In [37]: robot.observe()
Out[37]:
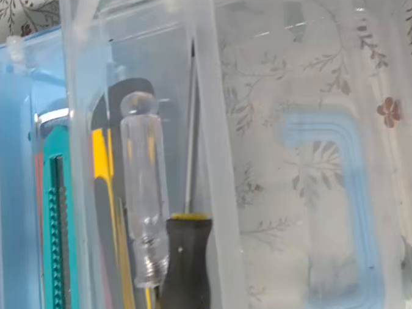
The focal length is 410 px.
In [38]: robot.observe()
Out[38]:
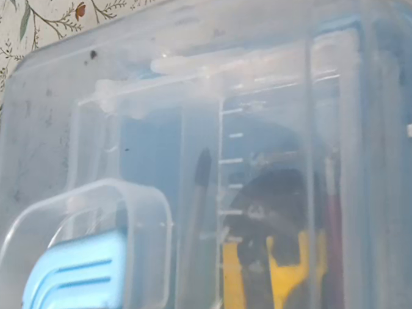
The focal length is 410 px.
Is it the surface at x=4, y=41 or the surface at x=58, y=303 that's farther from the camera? surface at x=4, y=41
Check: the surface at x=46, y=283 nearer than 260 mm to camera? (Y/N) Y.
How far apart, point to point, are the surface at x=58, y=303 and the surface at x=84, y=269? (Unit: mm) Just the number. 15
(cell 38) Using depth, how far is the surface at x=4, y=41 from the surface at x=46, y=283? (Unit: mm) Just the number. 401
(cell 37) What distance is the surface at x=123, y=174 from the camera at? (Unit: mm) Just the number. 221
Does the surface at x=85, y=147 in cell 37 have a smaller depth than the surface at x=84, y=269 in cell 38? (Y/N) N.
